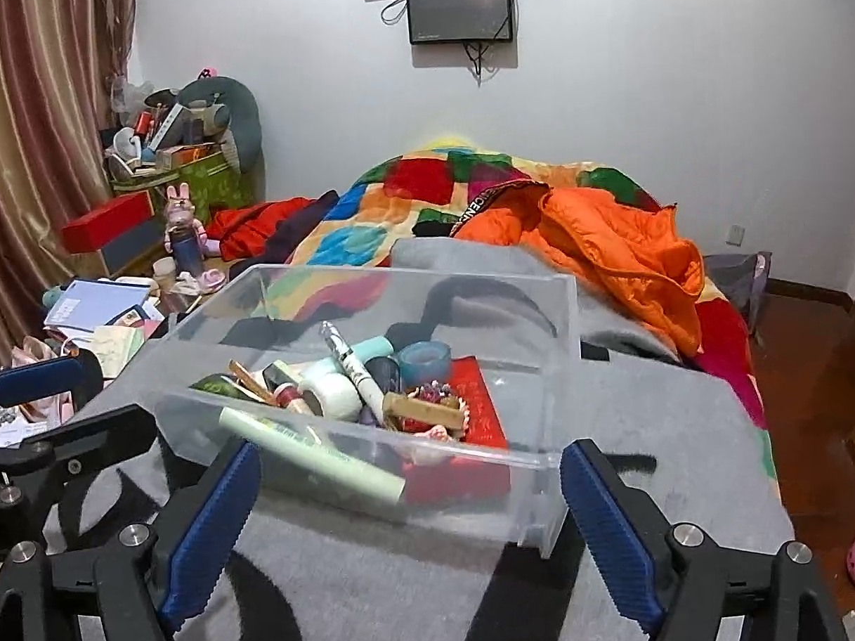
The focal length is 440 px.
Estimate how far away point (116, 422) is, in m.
0.123
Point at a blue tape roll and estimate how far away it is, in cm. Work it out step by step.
Pixel: (424, 358)
Endpoints: (399, 369), (451, 357)
Apparent span = √((451 − 399)² + (369 − 357)²) = 53 px
Real span ≈ 3.6 cm
Distance from the camera = focal length × real span ÷ apparent span = 440 × 3.6 ÷ 53 = 29.9 cm
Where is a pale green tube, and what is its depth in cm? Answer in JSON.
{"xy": [310, 453], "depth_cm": 19.6}
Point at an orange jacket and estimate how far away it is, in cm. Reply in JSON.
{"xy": [612, 246], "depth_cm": 48.6}
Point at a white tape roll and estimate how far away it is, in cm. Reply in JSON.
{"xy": [331, 393], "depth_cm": 25.2}
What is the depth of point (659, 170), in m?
1.472
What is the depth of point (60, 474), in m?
0.095
